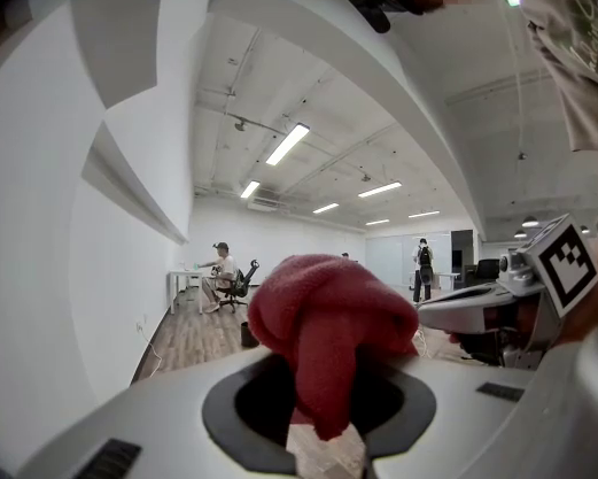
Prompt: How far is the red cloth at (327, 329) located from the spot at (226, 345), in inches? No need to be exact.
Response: approx 87 inches

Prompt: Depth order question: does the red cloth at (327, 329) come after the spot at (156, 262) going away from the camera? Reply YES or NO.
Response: NO.

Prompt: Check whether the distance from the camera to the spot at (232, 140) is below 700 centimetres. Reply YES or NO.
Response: YES.

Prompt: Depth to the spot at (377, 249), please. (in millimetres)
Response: Roughly 5721 millimetres from the viewpoint.

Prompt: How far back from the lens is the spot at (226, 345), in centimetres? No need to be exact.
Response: 173 centimetres.

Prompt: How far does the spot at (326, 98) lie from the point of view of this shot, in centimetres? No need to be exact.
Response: Depth: 211 centimetres.

